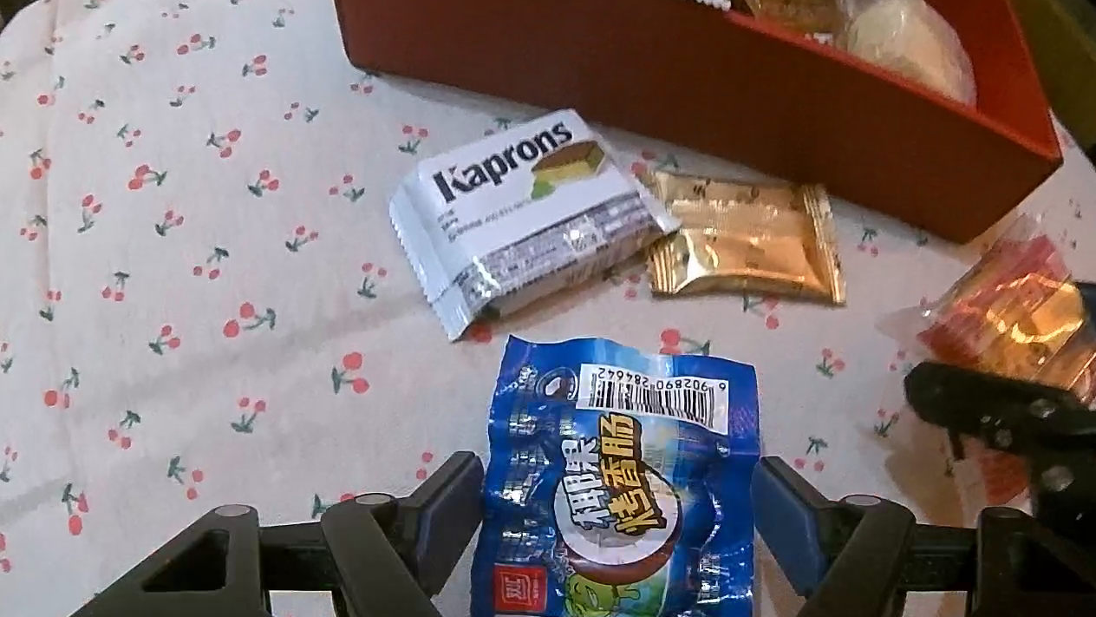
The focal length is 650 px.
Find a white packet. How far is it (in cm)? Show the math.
Position in the image: (505, 219)
Endpoints: (411, 262), (620, 166)
Size in pixels = sqrt((620 - 411)**2 + (262 - 166)**2) = 230 px
Actual size ~ 7.7 cm
Distance = focal length * actual size / size in pixels = 650 * 7.7 / 230 = 21.8 cm
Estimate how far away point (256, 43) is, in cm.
23.3
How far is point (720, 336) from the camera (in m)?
0.221
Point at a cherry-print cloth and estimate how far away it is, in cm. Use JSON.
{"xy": [179, 309], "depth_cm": 18.1}
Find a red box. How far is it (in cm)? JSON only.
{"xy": [429, 3], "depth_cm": 20.3}
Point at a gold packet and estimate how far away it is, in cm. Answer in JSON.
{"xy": [742, 239], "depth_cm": 22.6}
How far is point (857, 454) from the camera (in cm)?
21.3
